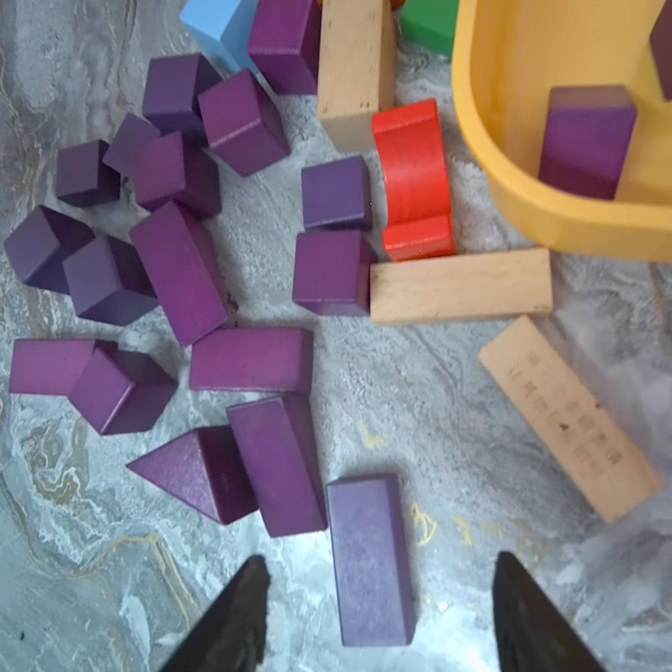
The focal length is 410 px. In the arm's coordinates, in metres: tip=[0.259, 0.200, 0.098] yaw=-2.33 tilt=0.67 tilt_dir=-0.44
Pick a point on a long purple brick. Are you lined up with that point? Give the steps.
Long purple brick: pixel (270, 423)
Going straight down, the gripper lands at: (424, 503)
Offset right in the picture ≈ -0.064 m
Offset up in the picture ≈ 0.031 m
Picture right, in the arm's axes = (cos(yaw), sin(yaw)) = (cos(-2.33), sin(-2.33)) = (-0.688, -0.725)
Picture up, in the arm's axes = (-sin(yaw), cos(yaw)) = (0.725, -0.688)
Move = offset right × picture right + offset up × picture up = -0.064 × (-0.688, -0.725) + 0.031 × (0.725, -0.688) = (0.067, 0.025) m
Goal = tip + move = (0.259, 0.200) + (0.067, 0.025) = (0.326, 0.225) m
Distance to move = √(0.067² + 0.025²) = 0.072 m
Lined up (within 0.02 m)? 0.072 ≥ 0.02, so no
